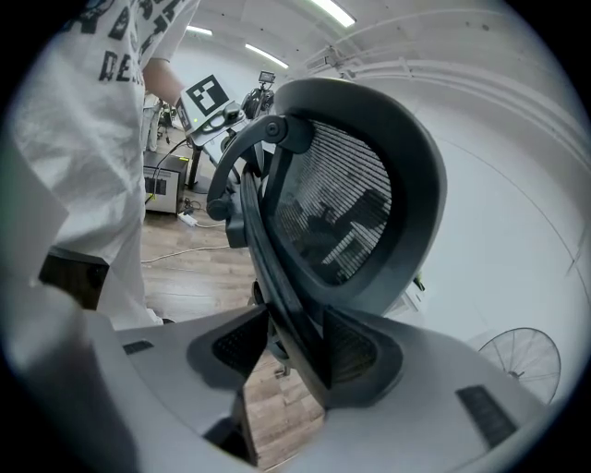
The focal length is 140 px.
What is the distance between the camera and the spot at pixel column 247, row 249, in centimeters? 135.3cm.
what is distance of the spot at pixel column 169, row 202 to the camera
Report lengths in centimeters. 96.9cm.
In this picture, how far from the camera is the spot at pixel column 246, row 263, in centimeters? 122.4cm.
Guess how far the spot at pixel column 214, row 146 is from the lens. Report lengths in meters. 0.203m.
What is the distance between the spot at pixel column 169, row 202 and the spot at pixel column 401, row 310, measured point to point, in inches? 81.7in.
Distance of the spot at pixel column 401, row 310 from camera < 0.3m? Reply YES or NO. NO.
